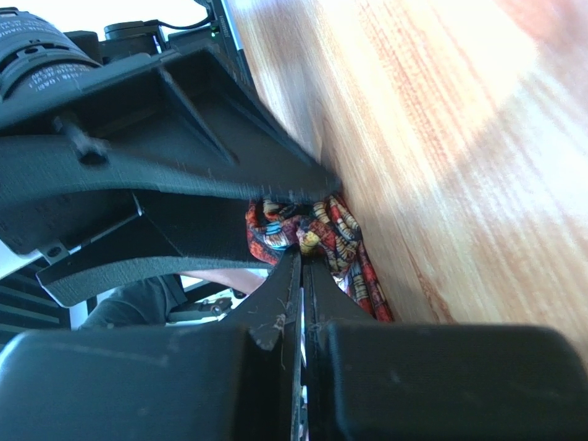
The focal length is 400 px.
Is the fabric seen at <319, 226> inside 5 centimetres of the manipulator's finger tips? Answer in JSON.

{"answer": true}

